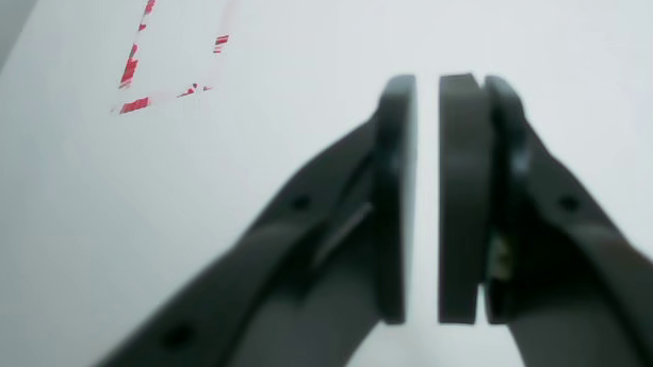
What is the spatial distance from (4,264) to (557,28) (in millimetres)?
343

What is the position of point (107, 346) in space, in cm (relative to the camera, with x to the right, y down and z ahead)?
(-10.0, 7.6, 30.4)

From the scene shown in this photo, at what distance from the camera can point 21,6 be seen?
68.2 centimetres

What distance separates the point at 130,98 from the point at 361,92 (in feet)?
0.59

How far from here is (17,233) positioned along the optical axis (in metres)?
0.40

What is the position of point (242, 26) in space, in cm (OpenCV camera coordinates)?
(-5.2, -10.1, 38.3)

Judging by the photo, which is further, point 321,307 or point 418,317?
point 418,317

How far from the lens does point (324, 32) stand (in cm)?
33.6

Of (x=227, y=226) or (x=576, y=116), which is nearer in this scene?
(x=576, y=116)

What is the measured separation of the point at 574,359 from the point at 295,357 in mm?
38

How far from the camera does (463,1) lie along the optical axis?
289 mm

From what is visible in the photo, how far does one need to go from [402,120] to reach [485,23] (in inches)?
7.97

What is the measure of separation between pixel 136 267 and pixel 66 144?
0.14 m

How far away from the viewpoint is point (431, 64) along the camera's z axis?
280mm

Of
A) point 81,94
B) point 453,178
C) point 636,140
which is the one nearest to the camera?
point 453,178

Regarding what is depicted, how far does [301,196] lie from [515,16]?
217 millimetres

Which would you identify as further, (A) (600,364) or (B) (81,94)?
(B) (81,94)

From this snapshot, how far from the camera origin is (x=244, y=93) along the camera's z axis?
0.35m

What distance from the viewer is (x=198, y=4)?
425 millimetres

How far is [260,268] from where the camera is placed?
0.08 meters

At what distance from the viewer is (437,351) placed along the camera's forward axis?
209 mm

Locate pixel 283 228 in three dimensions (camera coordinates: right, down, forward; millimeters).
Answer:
(-5, 6, 83)

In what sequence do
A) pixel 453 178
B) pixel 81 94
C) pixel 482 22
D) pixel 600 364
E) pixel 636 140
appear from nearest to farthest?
pixel 600 364 < pixel 453 178 < pixel 636 140 < pixel 482 22 < pixel 81 94
